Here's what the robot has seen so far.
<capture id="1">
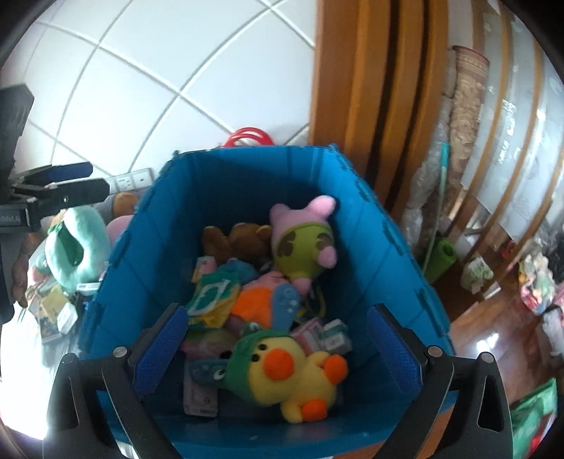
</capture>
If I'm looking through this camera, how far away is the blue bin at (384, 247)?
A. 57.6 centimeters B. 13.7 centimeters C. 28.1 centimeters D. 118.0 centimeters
C

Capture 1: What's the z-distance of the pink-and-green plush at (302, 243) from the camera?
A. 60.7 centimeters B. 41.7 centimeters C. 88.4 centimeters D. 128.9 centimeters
B

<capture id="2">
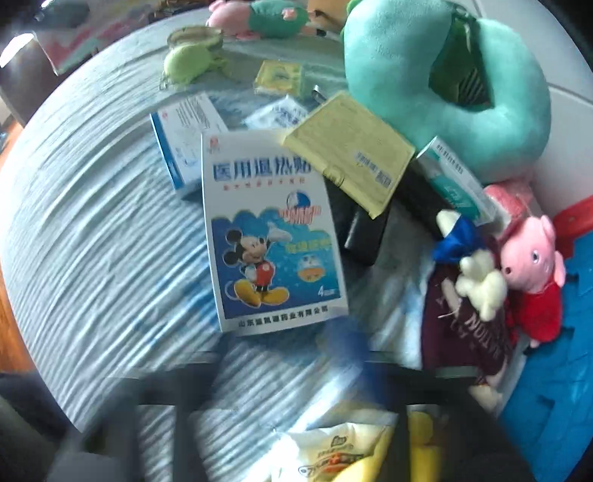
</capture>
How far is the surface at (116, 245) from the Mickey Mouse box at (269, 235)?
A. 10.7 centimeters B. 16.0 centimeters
B

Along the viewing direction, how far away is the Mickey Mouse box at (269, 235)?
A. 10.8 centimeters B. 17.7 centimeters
B

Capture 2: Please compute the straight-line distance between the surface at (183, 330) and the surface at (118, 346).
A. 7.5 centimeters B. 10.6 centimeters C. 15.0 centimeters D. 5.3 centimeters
A

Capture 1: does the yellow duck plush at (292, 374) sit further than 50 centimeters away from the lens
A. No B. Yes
A

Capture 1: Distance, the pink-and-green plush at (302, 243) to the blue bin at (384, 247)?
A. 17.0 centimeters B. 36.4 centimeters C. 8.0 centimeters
A

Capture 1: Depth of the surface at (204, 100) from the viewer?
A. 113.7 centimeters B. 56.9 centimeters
B

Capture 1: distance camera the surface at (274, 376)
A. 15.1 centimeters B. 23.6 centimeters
B

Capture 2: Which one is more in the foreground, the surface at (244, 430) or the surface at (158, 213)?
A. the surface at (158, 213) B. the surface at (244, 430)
B

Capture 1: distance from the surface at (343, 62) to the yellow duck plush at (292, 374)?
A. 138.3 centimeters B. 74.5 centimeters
B

